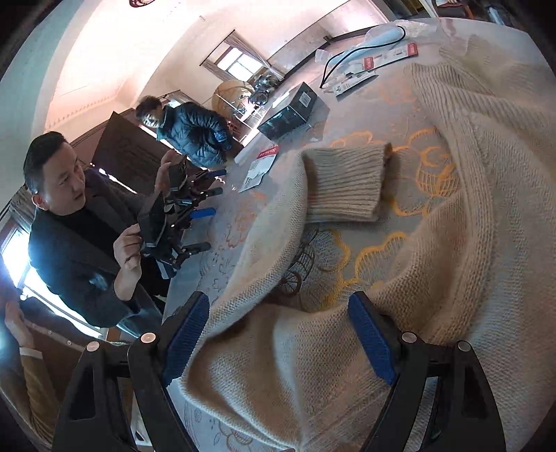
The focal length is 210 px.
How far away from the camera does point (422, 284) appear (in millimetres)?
88

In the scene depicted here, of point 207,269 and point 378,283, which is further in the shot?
point 207,269

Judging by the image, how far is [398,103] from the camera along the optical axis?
0.609 ft

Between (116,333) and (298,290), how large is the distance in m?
2.329

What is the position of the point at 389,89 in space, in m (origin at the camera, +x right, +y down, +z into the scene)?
(0.151, -0.198, 0.209)

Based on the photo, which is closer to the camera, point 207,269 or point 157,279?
point 207,269

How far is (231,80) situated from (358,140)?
6.739m

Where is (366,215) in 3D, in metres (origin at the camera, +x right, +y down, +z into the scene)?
(0.066, -0.016, 0.148)

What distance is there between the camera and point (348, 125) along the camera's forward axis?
0.240 m

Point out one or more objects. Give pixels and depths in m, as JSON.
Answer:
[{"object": "patterned table", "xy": [400, 104], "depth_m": 0.182}]

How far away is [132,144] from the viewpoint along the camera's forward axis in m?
2.217

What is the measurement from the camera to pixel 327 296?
152mm

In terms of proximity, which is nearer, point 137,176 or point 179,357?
point 179,357

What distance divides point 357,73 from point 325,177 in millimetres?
291

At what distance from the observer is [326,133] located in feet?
0.896

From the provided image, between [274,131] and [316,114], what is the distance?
8.9cm

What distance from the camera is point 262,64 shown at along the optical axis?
15.922 ft

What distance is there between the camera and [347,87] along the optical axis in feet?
0.955
